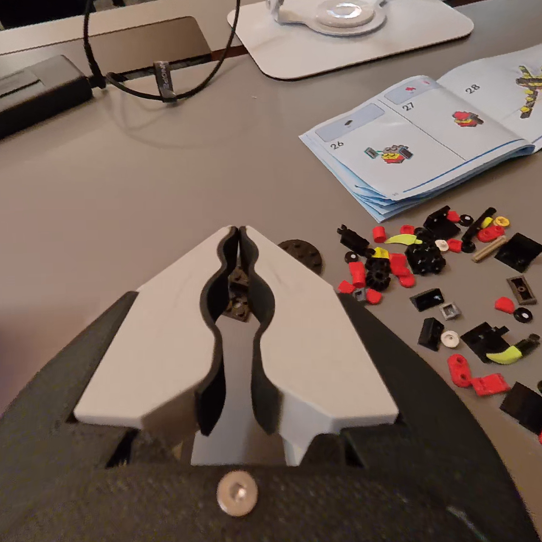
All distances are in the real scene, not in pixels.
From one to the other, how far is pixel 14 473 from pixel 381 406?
6.5cm

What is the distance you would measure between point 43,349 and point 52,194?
0.410ft

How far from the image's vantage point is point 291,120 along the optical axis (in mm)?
287

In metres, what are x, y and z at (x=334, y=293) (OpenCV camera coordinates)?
(0.017, 0.006, 0.098)

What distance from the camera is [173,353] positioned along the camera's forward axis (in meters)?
0.076

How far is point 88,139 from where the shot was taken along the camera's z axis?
277 mm

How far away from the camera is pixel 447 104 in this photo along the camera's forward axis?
0.267 meters

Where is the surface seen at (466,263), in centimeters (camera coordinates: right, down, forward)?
(11.4, -0.6, 21.4)

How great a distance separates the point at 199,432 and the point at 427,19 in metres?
0.443

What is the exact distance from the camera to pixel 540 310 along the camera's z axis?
0.199 metres

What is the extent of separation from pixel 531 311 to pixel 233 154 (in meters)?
0.215

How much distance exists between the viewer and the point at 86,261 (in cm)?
21.3

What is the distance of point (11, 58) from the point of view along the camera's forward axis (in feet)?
1.144

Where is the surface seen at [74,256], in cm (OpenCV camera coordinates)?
(-13.1, -1.0, 21.5)

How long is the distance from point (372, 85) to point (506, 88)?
10.3 cm

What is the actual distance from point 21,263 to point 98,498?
0.219 metres

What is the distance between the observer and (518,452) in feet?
0.535

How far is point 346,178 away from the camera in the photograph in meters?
0.247
